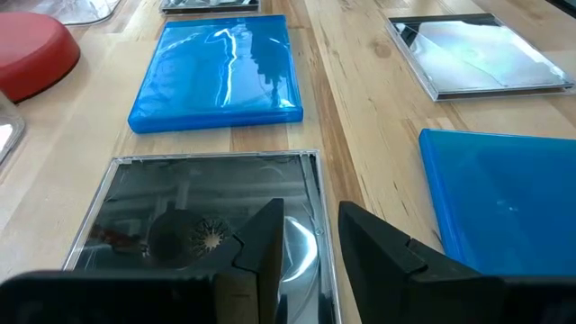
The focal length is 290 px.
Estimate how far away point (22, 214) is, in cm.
18.2
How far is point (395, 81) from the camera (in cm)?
26.9
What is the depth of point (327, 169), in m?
0.204
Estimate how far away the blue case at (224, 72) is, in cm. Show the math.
True size ≈ 13.4 cm
Edge pixels: (144, 78), (294, 67)
Apparent size = √((294 - 144)² + (78 - 67)²) = 150 px
Distance from the camera = focal length × true size / apparent size = 290 × 13.4 / 150 = 25.9 cm
